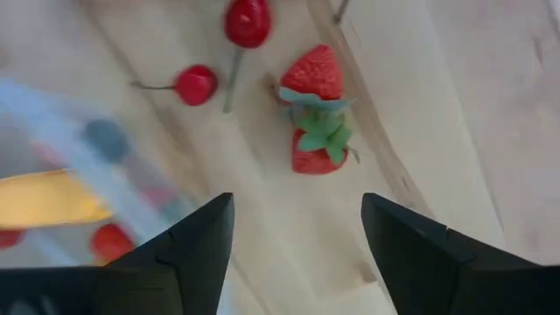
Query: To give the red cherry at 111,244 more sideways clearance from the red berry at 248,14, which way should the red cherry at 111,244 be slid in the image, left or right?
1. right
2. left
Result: 2
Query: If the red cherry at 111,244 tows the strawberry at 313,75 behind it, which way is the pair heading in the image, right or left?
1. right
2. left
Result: 2
